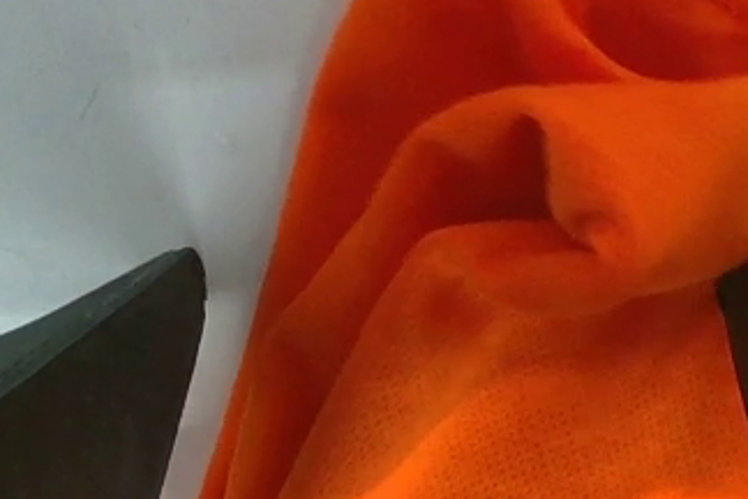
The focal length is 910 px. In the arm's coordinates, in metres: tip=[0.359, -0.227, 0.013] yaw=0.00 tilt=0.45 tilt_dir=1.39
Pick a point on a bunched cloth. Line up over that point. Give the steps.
Bunched cloth: at (649, 292)
Spot straight below the gripper: (455, 268)
Error right in the image: about 0.024 m
Error up in the image: about 0.013 m, after correcting for the viewing angle (in raw pixels, the point is below the landing spot)
Image right, in the arm's axes = (cos(yaw), sin(yaw)) = (cos(0.00), sin(0.00)) = (1.000, 0.000)
Image up, in the arm's axes = (-sin(yaw), cos(yaw)) = (0.000, 1.000)
Move = error right * image right + error up * image up = 0.024 * (1.000, 0.000) + 0.013 * (0.000, 1.000) = (0.024, 0.013) m
Goal = tip + move = (0.359, -0.227) + (0.024, 0.013) = (0.383, -0.214) m
Length of the move = sqrt(0.024^2 + 0.013^2) = 0.027 m
Already lined up (within 0.02 m)? 0.027 >= 0.02, so no
